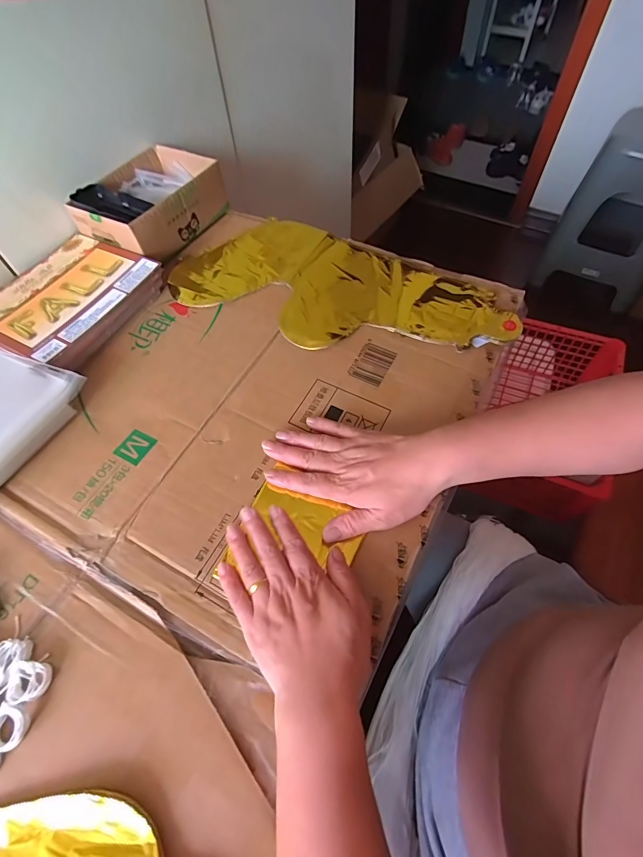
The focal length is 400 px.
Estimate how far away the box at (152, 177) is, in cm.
57.3
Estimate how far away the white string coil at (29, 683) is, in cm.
29.8
